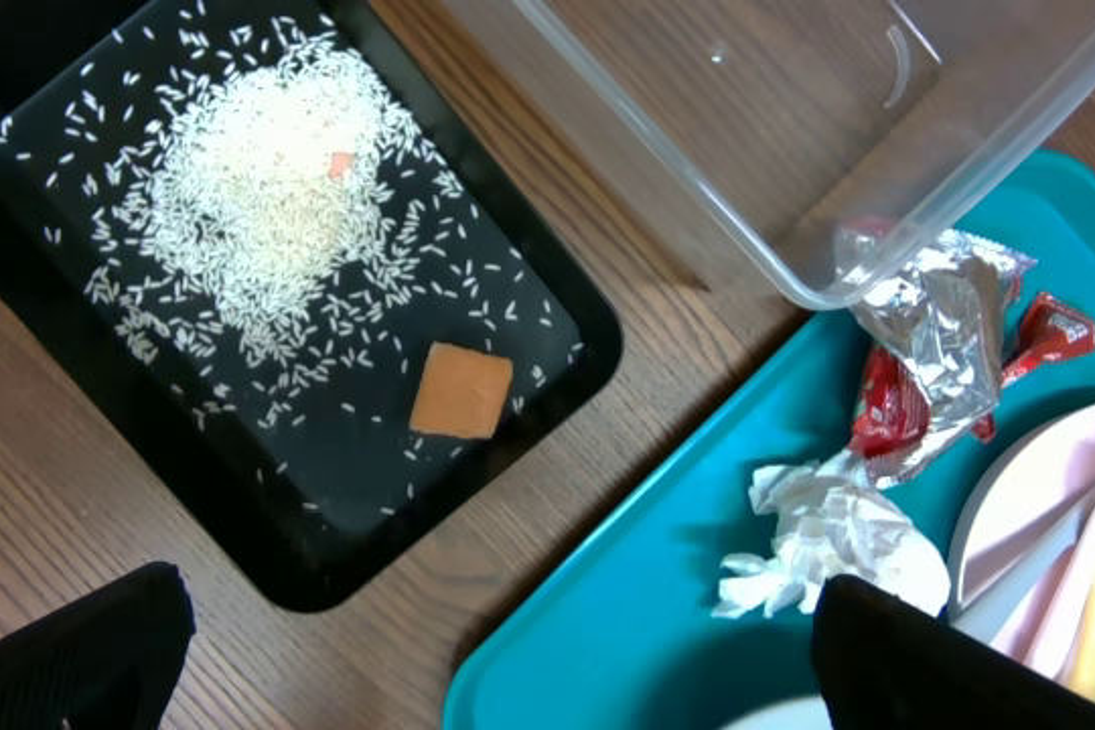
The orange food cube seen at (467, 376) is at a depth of 28.5 centimeters.
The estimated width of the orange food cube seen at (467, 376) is 3.7 centimeters.
